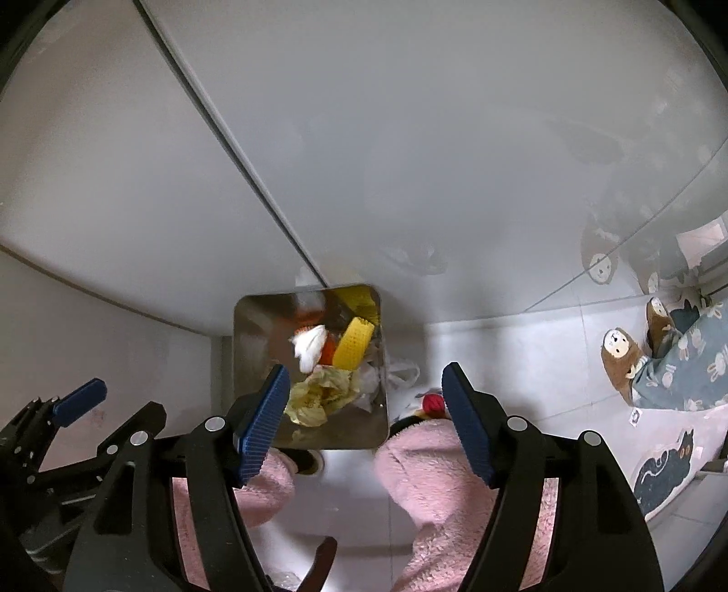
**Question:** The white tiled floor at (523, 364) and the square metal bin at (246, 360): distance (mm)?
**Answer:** 549mm

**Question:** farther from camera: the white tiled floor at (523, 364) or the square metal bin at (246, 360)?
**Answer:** The more distant is the white tiled floor.

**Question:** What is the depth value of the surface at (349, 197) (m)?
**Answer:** Around 0.165m.

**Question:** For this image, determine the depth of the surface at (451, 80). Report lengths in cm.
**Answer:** 8.2cm from the camera.

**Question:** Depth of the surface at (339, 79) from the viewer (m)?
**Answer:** 0.083m or so.

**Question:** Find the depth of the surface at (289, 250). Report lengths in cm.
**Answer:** Roughly 22.8cm from the viewpoint.

